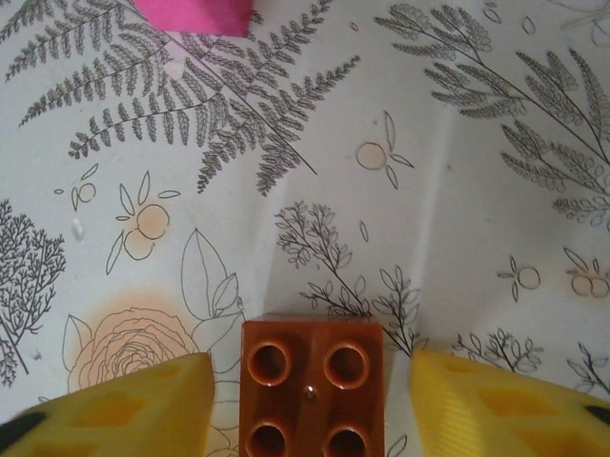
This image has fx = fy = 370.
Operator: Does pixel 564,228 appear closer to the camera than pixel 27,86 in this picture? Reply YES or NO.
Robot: YES
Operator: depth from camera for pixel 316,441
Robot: Approximately 0.078 metres
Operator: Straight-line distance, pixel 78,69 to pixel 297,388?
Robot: Approximately 0.121 metres
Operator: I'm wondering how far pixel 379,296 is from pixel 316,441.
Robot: Approximately 0.038 metres
